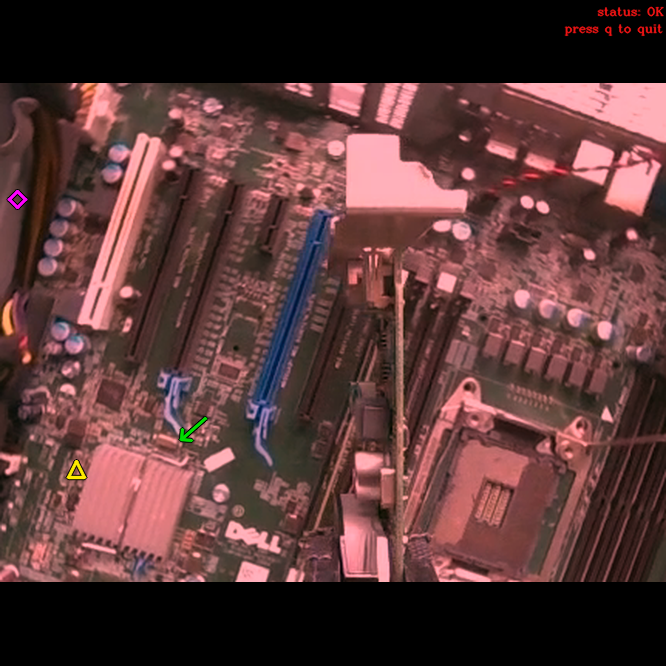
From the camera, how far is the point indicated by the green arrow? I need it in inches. 10.8 inches
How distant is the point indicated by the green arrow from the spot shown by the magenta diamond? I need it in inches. 4.8 inches
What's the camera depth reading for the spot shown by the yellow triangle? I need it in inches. 10.7 inches
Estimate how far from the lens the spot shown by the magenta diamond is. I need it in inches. 10.1 inches
